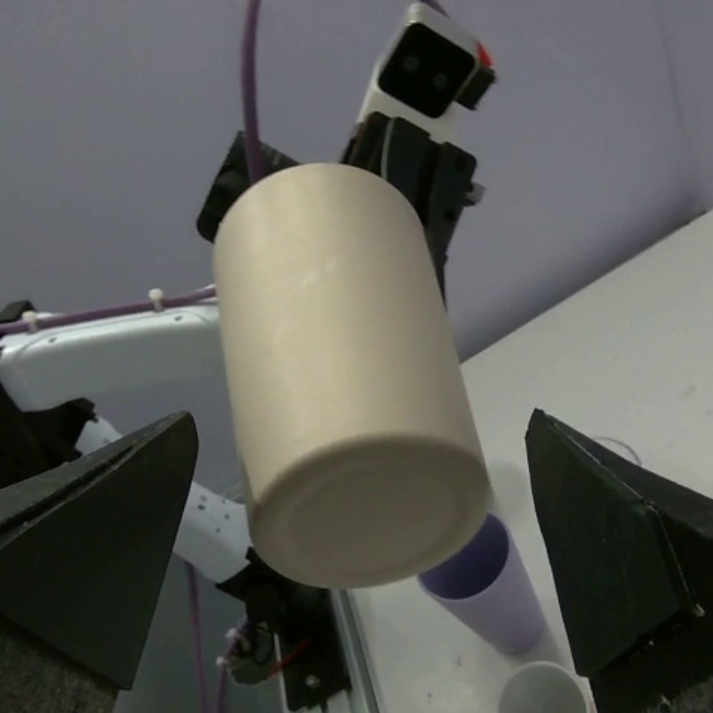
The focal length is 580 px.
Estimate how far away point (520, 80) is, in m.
0.746
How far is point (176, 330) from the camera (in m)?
0.411
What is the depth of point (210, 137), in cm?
67.3
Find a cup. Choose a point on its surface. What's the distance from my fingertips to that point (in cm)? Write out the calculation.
Where the fingertips would meet: at (359, 425), depth ≈ 14.9 cm
Cup: at (492, 615), depth ≈ 47.8 cm
Forward = object depth - fingertip depth = 47.8 - 14.9 = 32.9 cm
Right of the fingertips ≈ 9.8 cm
Down from the fingertips ≈ 19.8 cm
Total distance = √(forward² + right² + down²) = √(32.9² + 9.8² + 19.8²) = 39.6 cm
